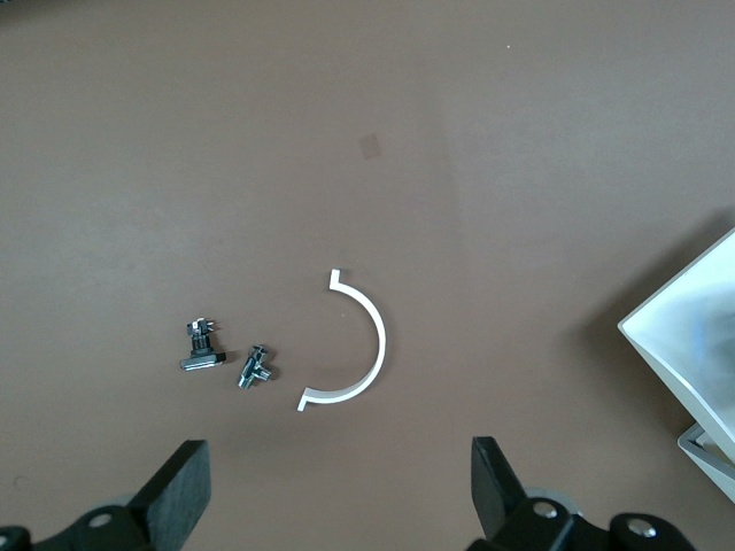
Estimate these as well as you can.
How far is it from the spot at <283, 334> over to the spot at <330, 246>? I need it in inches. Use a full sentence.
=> The spot at <283, 334> and the spot at <330, 246> sit about 5.4 inches from each other.
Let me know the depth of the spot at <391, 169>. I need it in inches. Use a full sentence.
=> From the viewpoint of this photo, the spot at <391, 169> is 22.9 inches away.
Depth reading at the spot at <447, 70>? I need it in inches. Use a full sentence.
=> The range from the camera to the spot at <447, 70> is 22.4 inches.
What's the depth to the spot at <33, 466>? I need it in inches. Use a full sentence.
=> Relative to the camera, the spot at <33, 466> sits at a depth of 25.1 inches.
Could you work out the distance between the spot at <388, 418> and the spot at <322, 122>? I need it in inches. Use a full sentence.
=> Measured point to point, the spot at <388, 418> and the spot at <322, 122> are 16.0 inches apart.
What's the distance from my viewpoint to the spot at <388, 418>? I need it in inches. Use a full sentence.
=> The range from the camera to the spot at <388, 418> is 24.0 inches.
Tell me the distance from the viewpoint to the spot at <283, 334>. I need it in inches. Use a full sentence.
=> The camera is separated from the spot at <283, 334> by 23.9 inches.
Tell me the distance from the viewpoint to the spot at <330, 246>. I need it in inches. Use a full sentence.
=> The spot at <330, 246> is at a depth of 23.4 inches.
